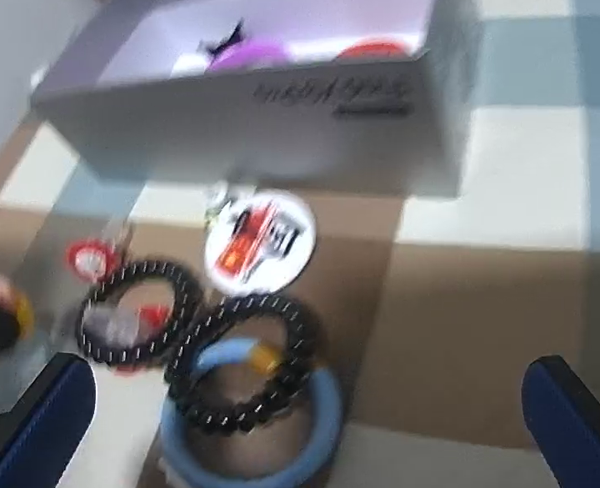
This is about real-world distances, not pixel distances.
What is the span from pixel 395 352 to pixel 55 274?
6.45 inches

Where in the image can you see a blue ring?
[252,440]

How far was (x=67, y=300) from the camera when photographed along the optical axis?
0.213 meters

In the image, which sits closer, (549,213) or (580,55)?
(549,213)

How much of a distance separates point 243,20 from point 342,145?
0.125 metres

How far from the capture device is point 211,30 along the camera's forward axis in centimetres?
25.8

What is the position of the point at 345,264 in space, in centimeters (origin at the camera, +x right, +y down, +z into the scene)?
(1.5, 0.7, 17.2)

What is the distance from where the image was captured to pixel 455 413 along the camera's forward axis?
0.132 metres

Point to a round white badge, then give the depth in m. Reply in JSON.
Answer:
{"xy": [261, 244], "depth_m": 0.182}

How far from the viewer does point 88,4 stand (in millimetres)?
1116

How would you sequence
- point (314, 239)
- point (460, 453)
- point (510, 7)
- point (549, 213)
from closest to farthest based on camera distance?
point (460, 453), point (549, 213), point (314, 239), point (510, 7)

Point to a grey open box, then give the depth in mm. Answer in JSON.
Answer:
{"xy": [298, 123], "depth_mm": 160}

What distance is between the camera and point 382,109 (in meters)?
0.142

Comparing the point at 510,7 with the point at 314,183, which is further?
the point at 510,7

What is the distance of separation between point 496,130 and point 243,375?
0.407 ft

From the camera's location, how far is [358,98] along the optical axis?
14.1 cm

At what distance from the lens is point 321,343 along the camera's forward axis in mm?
159

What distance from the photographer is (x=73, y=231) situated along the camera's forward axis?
0.237 metres

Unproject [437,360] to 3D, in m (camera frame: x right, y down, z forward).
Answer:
(0.039, 0.034, 0.142)

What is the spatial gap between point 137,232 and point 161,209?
15 mm
